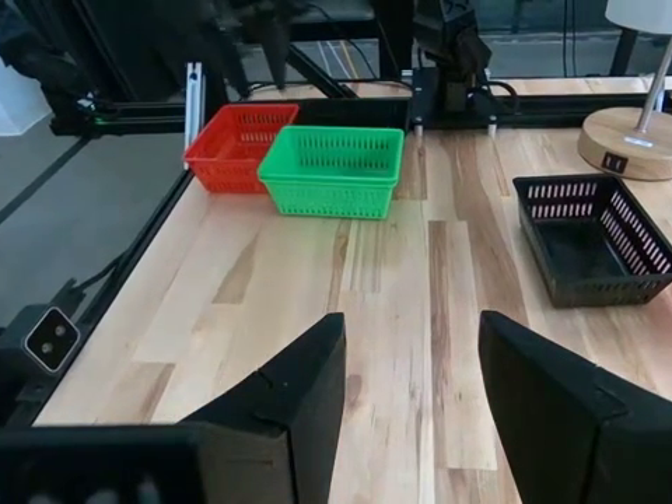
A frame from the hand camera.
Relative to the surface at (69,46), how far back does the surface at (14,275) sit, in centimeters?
110.0 cm.
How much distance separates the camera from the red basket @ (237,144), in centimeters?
66.7 cm.
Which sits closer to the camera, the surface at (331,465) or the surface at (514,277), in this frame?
The surface at (331,465).
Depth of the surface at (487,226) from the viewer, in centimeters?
49.4 cm.
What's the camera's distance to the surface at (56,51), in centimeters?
69.5 cm.
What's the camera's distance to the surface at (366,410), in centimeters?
34.9 cm.
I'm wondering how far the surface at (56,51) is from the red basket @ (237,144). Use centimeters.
30.1 cm.
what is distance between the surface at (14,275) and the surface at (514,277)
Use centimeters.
195.1 cm.
